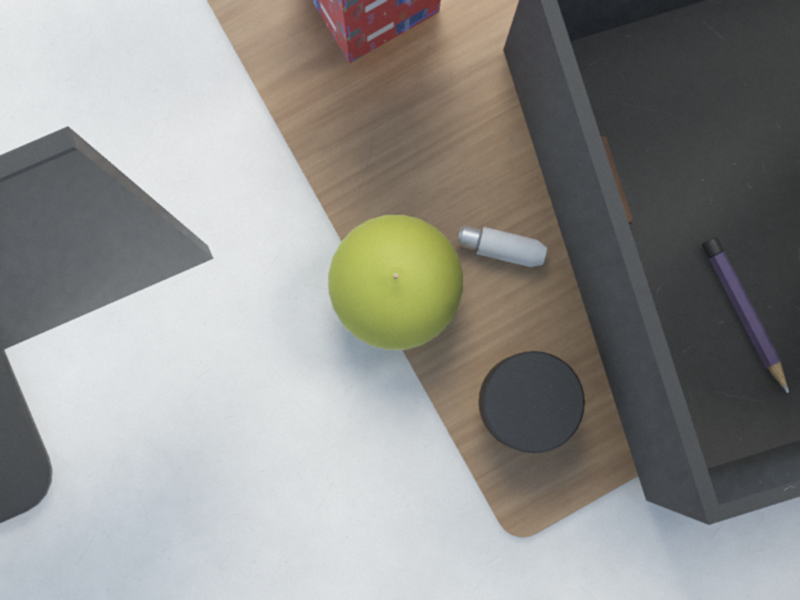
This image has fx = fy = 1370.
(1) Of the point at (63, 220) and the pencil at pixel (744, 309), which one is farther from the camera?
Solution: The pencil at pixel (744, 309)
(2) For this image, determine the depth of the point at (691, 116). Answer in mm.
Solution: 872 mm
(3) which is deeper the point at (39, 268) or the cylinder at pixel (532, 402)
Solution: The cylinder at pixel (532, 402)
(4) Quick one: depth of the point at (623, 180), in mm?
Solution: 868 mm
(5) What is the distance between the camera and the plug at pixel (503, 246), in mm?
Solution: 850 mm
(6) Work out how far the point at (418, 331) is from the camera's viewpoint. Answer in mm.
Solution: 802 mm
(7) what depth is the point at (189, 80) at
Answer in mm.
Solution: 877 mm
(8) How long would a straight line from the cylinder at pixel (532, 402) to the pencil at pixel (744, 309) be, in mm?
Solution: 151 mm
